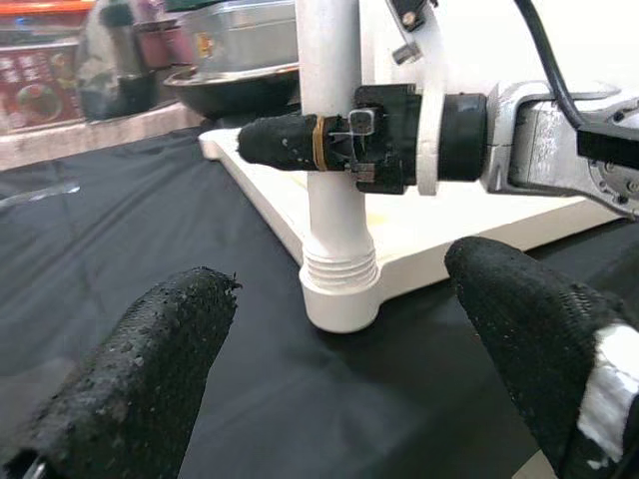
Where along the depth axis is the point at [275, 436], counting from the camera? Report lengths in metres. 0.228
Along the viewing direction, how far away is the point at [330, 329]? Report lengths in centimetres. 27.7
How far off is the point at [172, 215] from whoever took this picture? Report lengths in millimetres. 488
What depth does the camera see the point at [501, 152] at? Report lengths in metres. 0.196
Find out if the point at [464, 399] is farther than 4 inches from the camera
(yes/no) Yes.
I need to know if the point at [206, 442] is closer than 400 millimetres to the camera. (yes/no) Yes.
